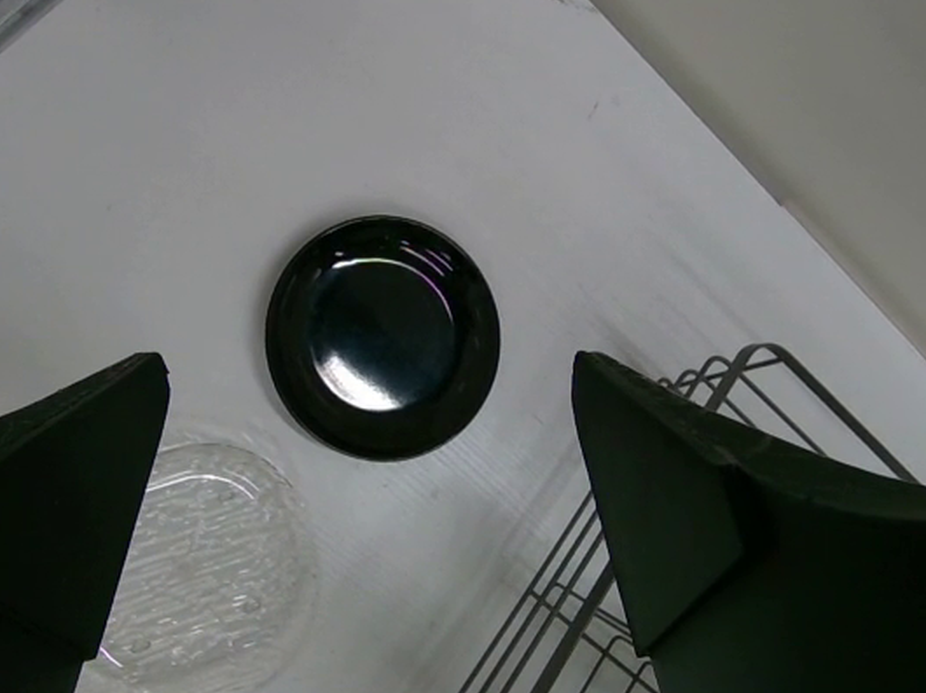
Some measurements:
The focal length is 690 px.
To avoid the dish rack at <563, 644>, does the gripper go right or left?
Left
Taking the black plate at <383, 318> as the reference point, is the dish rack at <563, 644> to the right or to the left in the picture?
Right
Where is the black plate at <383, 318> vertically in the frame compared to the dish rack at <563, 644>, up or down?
Up
